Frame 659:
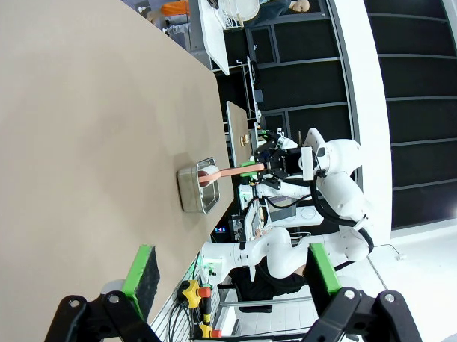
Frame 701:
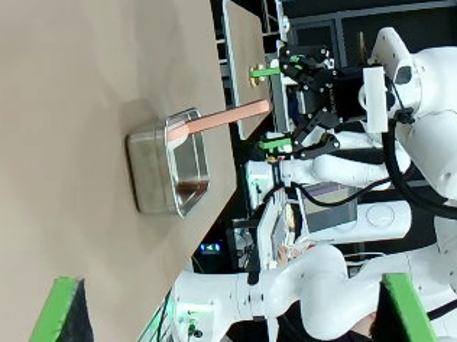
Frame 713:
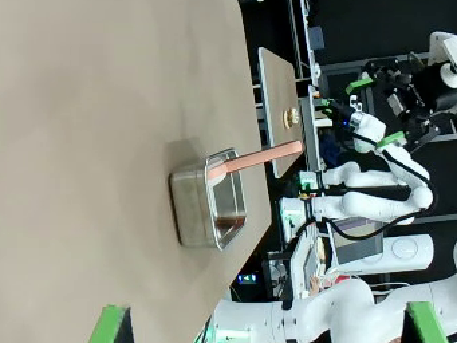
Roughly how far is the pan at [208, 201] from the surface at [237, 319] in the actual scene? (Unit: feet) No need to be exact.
roughly 2ft
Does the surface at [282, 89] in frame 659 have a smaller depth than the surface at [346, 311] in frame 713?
no
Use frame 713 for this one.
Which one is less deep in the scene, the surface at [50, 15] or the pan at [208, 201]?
the surface at [50, 15]
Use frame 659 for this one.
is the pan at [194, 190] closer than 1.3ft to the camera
no
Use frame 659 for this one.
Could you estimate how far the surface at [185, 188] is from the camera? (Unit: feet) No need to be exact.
roughly 2ft
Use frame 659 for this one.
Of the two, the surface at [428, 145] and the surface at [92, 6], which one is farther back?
the surface at [428, 145]
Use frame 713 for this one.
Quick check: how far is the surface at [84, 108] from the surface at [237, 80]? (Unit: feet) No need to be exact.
roughly 2ft
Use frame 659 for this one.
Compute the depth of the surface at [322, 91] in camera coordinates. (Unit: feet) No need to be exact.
roughly 12ft
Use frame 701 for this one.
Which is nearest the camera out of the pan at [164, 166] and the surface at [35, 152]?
the surface at [35, 152]
